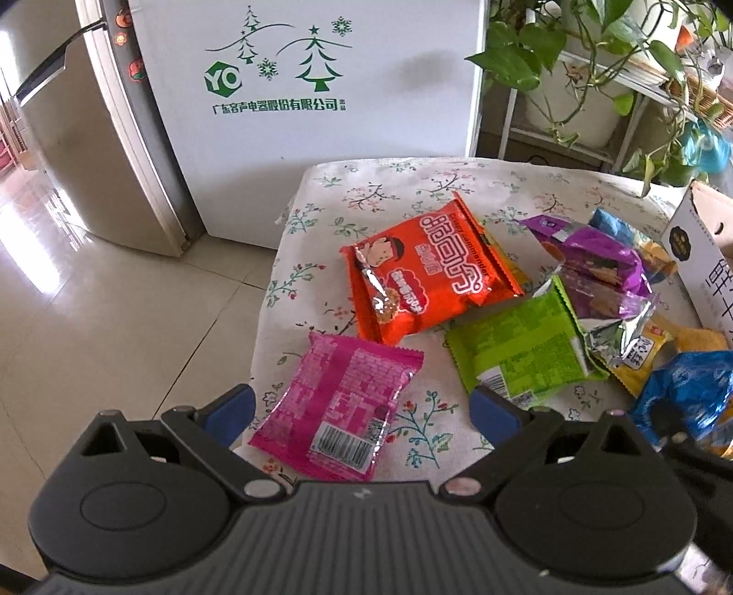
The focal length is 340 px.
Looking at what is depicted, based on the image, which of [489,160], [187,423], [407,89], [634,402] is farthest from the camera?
[489,160]

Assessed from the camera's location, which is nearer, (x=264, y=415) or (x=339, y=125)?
(x=264, y=415)

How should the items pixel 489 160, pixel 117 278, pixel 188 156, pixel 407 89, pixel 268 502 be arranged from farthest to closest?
1. pixel 117 278
2. pixel 188 156
3. pixel 489 160
4. pixel 407 89
5. pixel 268 502

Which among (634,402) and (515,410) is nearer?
(515,410)

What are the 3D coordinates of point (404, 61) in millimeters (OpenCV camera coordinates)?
(46, -269, 299)

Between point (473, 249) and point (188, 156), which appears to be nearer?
point (473, 249)

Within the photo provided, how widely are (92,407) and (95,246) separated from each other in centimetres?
57.6

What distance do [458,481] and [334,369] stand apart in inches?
5.21

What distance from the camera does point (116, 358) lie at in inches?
22.06

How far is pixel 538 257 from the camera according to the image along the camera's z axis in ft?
0.867

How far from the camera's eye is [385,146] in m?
0.399

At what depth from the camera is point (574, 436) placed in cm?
7.6

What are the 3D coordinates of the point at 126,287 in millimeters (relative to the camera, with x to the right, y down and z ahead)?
(-566, -48, 675)

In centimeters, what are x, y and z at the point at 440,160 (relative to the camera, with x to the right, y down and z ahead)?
(9.3, -17.7, 37.6)

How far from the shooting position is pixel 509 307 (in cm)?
20.9

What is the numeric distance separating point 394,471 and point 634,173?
0.533 meters

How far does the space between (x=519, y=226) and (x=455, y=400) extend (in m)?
0.189

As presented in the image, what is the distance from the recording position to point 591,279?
18.2 cm

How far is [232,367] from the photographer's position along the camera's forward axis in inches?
21.32

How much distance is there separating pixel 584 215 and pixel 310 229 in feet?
0.953

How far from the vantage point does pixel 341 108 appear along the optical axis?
1.222 ft

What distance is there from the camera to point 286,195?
0.529 metres

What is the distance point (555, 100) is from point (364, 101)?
16.04 inches
